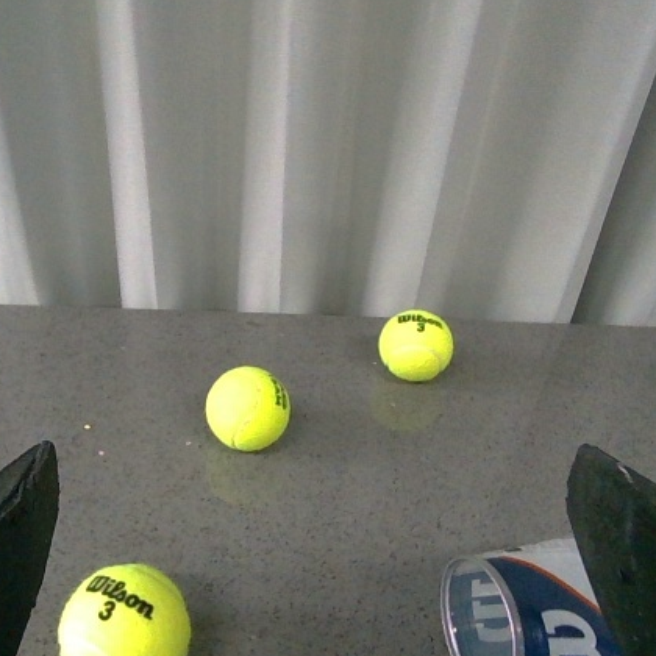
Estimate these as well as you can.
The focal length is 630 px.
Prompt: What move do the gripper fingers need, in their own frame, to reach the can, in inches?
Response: Right by 4.6 inches, then down by 7.3 inches, then forward by 4.0 inches

